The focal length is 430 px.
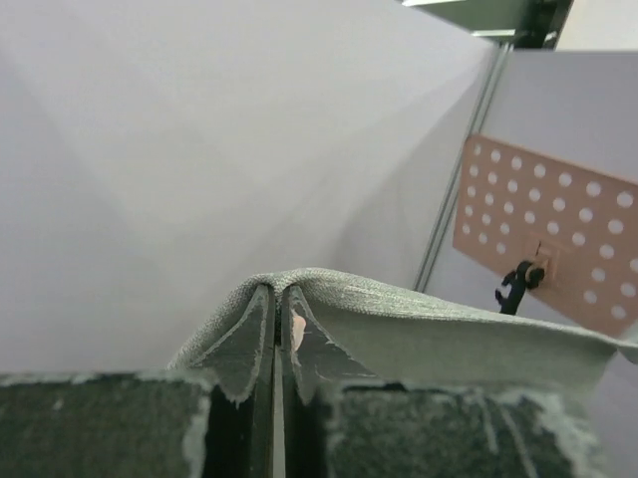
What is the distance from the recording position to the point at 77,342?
79.8cm

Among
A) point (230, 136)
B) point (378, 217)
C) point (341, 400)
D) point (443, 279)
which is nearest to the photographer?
point (341, 400)

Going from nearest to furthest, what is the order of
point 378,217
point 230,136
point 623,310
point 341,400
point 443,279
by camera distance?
point 341,400, point 623,310, point 230,136, point 378,217, point 443,279

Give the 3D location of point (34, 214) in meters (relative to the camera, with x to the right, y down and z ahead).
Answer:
(-0.480, -0.041, 0.685)

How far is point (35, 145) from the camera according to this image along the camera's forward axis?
0.655 meters

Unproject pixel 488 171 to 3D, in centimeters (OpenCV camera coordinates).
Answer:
(30.6, -12.2, 80.8)

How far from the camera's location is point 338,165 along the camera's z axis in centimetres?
97.8

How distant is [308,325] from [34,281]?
0.795m

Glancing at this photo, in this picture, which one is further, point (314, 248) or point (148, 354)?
point (314, 248)

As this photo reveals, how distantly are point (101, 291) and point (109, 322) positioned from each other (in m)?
0.071

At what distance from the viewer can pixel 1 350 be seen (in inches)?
28.68

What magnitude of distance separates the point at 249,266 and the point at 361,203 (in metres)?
0.312

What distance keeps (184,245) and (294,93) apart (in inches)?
14.88

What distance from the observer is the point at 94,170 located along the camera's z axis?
2.341ft

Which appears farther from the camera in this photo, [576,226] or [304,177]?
[304,177]

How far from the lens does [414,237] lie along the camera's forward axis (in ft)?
3.905

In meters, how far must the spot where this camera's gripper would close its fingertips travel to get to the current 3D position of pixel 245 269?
0.808

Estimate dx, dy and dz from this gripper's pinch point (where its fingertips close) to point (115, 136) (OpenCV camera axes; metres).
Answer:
(-0.337, -0.195, 0.565)

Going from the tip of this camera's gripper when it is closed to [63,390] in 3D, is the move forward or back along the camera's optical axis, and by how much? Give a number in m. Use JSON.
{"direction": "back", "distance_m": 0.117}

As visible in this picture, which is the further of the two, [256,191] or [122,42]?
[256,191]

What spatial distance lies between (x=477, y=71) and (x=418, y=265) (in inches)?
20.75

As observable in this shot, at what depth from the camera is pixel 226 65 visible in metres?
0.778

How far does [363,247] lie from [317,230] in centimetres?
15.4

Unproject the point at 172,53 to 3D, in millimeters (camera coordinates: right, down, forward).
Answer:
(-253, -321, 723)

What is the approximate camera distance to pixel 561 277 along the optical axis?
72.4 cm

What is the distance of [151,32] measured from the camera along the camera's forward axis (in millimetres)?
694

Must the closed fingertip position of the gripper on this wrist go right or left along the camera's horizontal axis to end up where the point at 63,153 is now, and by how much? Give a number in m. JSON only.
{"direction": "left", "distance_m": 0.410}
